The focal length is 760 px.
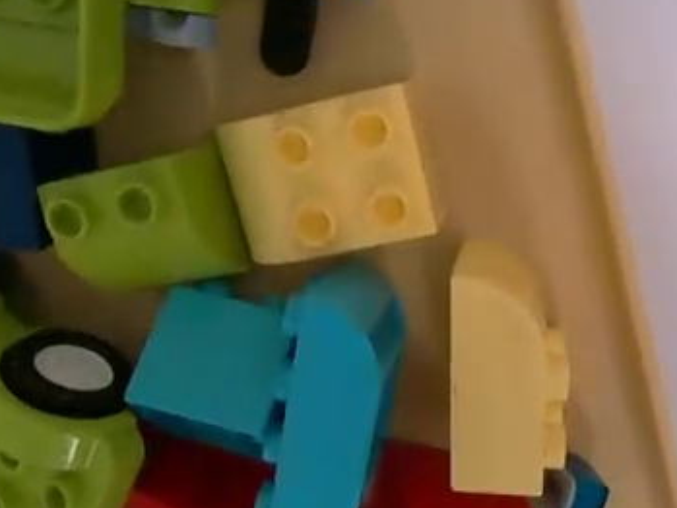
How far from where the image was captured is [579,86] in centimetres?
16.0

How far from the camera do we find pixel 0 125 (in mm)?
164

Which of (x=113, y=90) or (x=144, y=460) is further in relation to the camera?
(x=144, y=460)

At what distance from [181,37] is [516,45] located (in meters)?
0.070

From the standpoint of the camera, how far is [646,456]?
0.178m

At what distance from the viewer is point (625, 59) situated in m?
0.158

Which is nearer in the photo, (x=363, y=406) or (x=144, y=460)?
(x=363, y=406)

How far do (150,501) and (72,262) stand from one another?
0.058m

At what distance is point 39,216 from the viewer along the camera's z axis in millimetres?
169

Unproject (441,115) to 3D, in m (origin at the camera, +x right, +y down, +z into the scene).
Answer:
(0.023, -0.031, 0.169)

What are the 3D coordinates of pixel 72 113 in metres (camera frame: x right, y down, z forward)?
(-0.047, -0.025, 0.140)

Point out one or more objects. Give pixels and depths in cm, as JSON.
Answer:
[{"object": "tray", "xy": [495, 55], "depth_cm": 16.3}]

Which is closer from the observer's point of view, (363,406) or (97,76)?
(97,76)

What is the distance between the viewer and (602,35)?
0.158m

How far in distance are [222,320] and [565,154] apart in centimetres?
8.6

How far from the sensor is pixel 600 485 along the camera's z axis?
0.172m

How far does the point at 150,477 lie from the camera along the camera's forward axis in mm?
185

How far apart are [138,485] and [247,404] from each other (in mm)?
36
